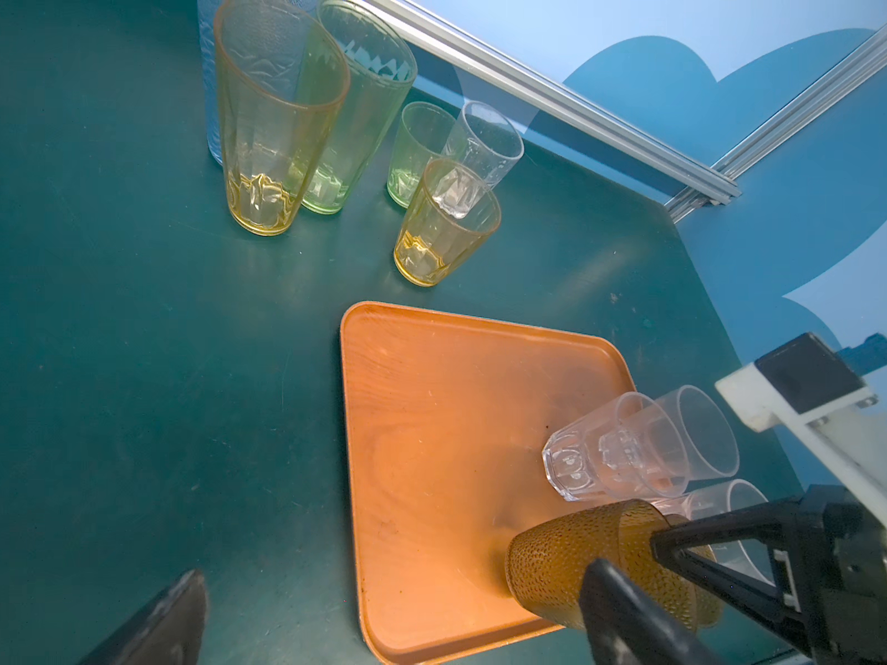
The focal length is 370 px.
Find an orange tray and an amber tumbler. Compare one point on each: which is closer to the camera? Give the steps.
Orange tray: at (460, 389), depth ≈ 35.8 cm
Amber tumbler: at (283, 75), depth ≈ 28.2 cm
Compare the depths: 28.2 < 35.8
Closer to the camera: amber tumbler
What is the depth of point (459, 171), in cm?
36.2
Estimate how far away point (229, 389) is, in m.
0.27
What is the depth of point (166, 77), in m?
0.36
